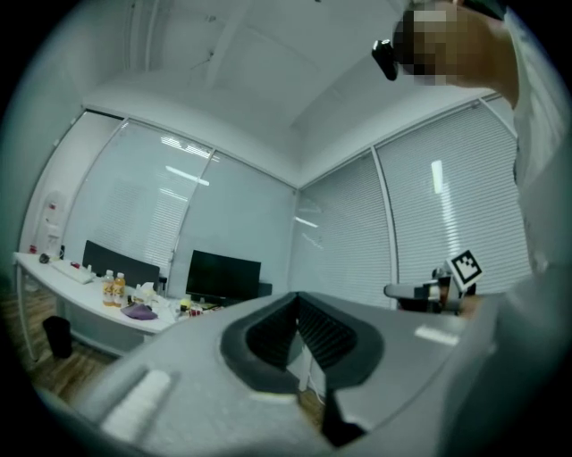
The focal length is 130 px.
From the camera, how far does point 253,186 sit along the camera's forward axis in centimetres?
151.3

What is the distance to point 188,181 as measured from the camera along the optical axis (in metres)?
1.086

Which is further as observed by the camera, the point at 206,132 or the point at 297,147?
the point at 297,147

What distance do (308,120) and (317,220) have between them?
1902 mm

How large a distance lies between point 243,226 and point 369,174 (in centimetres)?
132.2

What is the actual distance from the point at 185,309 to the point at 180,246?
555 mm

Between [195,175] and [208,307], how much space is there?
121.4cm

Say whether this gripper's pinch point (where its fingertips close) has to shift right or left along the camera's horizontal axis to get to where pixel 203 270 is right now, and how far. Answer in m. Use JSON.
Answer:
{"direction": "left", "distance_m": 0.686}

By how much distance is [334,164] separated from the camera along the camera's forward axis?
140.3 cm

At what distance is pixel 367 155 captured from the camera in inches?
43.77

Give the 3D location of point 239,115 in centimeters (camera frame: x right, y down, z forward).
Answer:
(-69.3, -158.1, 151.2)

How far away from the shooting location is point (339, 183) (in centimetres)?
133.9

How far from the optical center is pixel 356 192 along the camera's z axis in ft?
3.752

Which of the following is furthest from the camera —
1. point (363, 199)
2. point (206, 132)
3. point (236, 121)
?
point (236, 121)

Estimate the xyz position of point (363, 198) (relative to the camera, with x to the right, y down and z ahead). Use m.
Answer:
(0.643, -0.253, 1.073)

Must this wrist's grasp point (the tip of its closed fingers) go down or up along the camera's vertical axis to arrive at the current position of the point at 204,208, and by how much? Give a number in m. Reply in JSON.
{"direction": "up", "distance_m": 0.237}

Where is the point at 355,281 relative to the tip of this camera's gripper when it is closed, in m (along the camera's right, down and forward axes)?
(0.499, 0.364, 0.826)

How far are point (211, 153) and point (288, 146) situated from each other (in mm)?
1198

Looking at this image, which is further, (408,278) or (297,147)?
(297,147)

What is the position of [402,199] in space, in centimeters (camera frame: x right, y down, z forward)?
(82.5, -20.5, 80.3)

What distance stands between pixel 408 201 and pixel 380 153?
1.844ft

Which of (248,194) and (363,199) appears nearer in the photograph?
(363,199)

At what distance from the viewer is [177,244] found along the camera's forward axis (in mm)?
965

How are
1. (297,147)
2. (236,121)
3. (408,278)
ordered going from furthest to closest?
(297,147)
(236,121)
(408,278)

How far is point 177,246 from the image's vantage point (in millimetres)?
960

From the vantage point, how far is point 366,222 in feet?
3.277

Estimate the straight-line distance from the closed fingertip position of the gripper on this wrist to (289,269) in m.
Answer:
1.558
